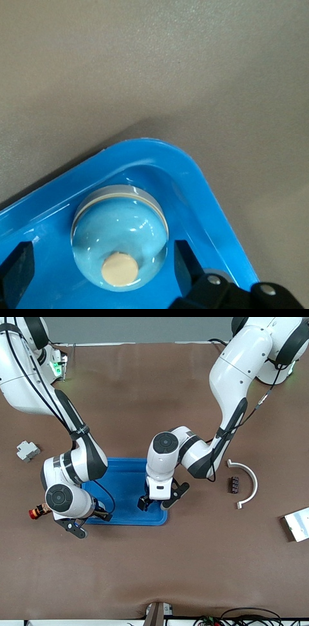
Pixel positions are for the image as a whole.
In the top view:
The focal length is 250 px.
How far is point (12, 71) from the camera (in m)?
0.15
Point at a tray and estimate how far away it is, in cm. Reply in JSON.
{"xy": [170, 154], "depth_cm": 13.0}
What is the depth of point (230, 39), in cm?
14.6
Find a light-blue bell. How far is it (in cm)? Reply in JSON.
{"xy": [118, 248], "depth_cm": 13.6}
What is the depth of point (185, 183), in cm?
13.6
